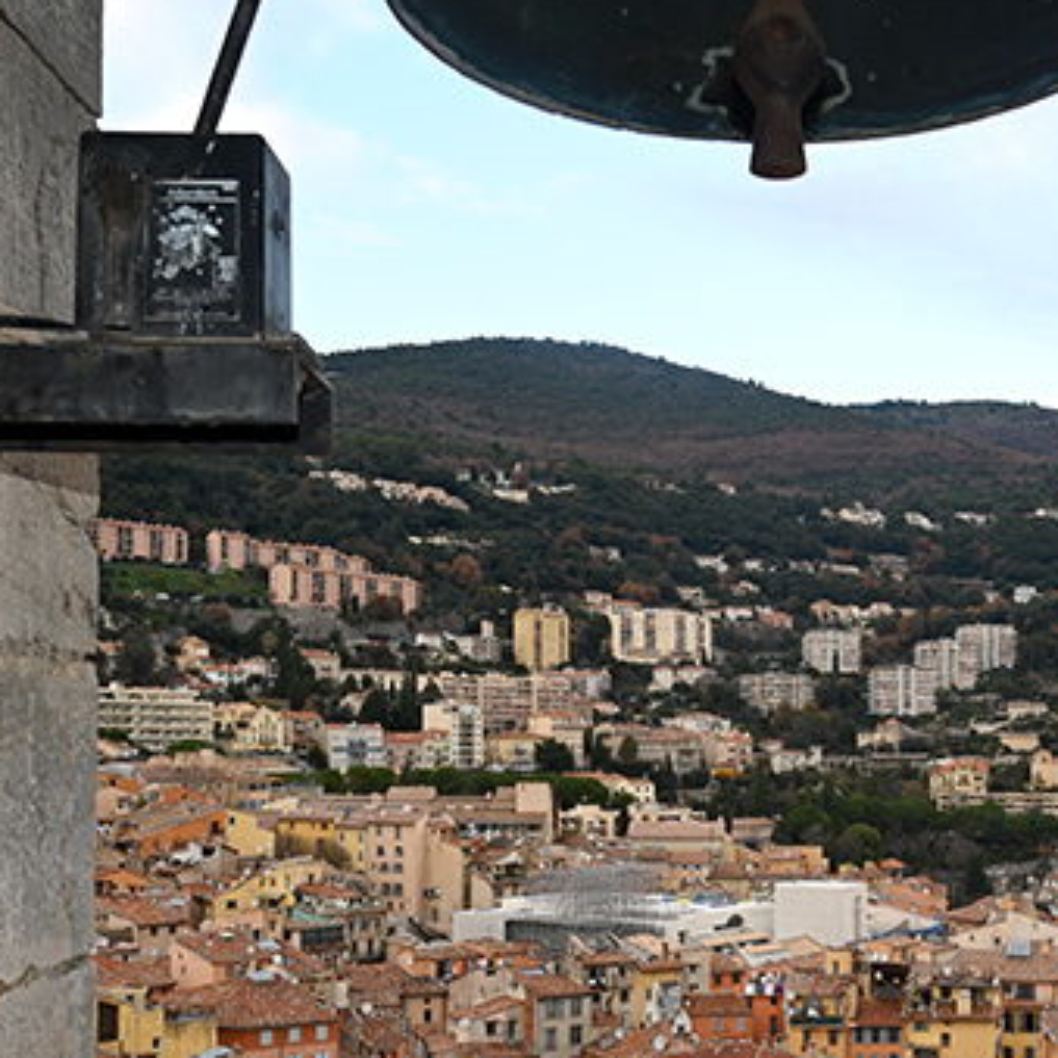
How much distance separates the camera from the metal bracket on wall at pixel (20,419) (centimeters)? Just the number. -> 156.4
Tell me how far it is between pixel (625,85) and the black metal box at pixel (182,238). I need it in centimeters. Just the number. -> 55.4
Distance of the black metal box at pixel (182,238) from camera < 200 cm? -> Yes
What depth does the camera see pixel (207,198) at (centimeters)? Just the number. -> 161.3
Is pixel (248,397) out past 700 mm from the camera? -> Yes
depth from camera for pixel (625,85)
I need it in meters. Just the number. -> 1.916
